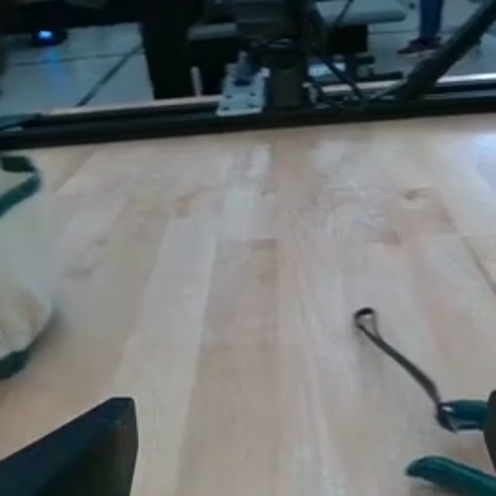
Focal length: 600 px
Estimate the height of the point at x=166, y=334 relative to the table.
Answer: About 0.0 cm
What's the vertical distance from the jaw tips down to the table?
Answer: About 14.0 cm
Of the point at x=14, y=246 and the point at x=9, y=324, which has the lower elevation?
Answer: The point at x=9, y=324
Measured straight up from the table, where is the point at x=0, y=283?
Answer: About 6.7 cm
